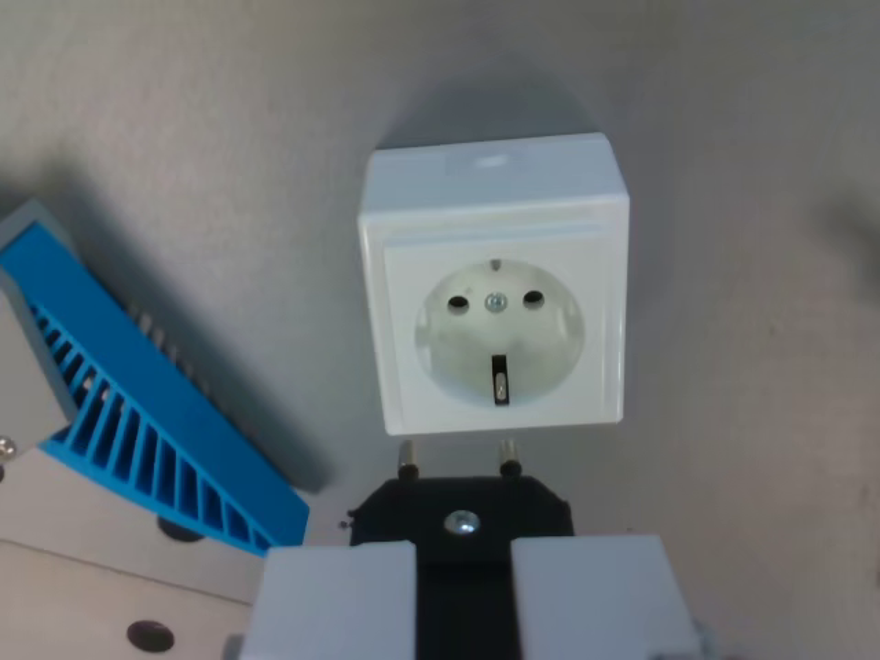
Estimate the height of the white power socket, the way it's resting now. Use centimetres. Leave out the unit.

5

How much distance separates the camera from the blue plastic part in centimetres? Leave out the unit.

23

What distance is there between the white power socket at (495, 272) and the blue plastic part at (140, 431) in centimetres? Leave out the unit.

11

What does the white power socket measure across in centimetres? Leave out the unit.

6

